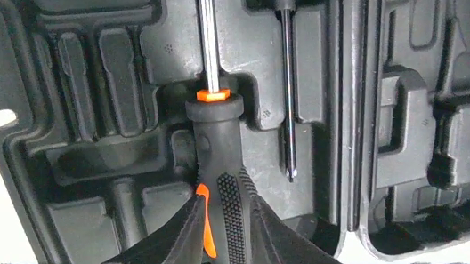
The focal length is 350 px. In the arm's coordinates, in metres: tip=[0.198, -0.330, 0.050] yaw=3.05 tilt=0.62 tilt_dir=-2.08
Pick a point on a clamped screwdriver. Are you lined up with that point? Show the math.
Clamped screwdriver: pixel (225, 183)
Where the gripper would land, going straight down: (220, 194)
Error right in the picture ≈ 0.003 m
Error up in the picture ≈ 0.005 m
Picture right, in the arm's axes = (cos(yaw), sin(yaw)) = (cos(3.05), sin(3.05)) = (-0.996, 0.091)
Picture up, in the arm's axes = (-sin(yaw), cos(yaw)) = (-0.091, -0.996)
Move = error right · picture right + error up · picture up = 0.003 · (-0.996, 0.091) + 0.005 · (-0.091, -0.996) = (-0.003, -0.005) m
Goal = tip + move = (0.198, -0.330) + (-0.003, -0.005) = (0.195, -0.335) m
Distance to move = √((-0.003)² + (-0.005)²) = 0.006 m
Lined up (within 0.02 m)? 0.006 < 0.02, so yes
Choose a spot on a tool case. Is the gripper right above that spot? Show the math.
Tool case: pixel (86, 50)
Where the gripper would land, going straight down: (220, 194)
Error right in the picture ≈ -0.050 m
Error up in the picture ≈ 0.063 m
Picture right, in the arm's axes = (cos(yaw), sin(yaw)) = (cos(3.05), sin(3.05)) = (-0.996, 0.091)
Picture up, in the arm's axes = (-sin(yaw), cos(yaw)) = (-0.091, -0.996)
Move = error right · picture right + error up · picture up = -0.050 · (-0.996, 0.091) + 0.063 · (-0.091, -0.996) = (0.044, -0.067) m
Goal = tip + move = (0.198, -0.330) + (0.044, -0.067) = (0.242, -0.397) m
Distance to move = √(0.044² + (-0.067)²) = 0.080 m
Lined up (within 0.02 m)? 0.080 ≥ 0.02, so no
